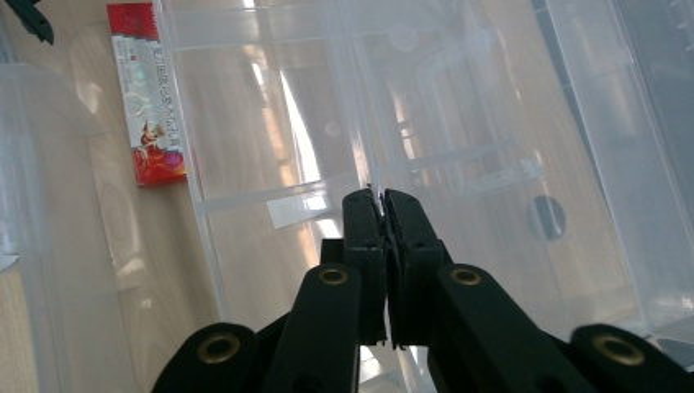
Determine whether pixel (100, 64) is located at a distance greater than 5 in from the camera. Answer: yes
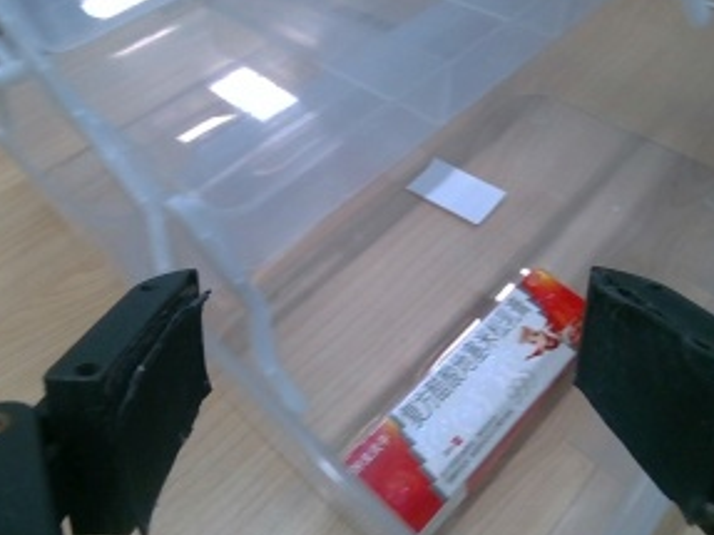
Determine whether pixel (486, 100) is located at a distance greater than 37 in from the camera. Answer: no
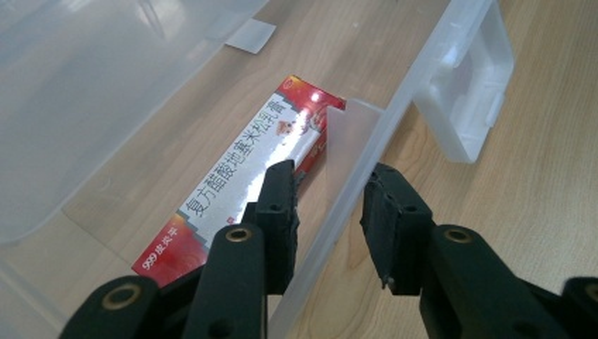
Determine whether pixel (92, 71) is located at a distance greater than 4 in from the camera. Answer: yes
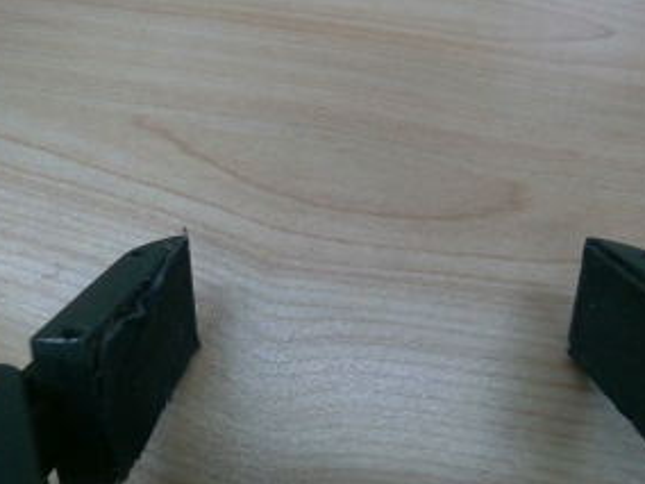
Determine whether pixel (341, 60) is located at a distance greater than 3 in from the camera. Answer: yes
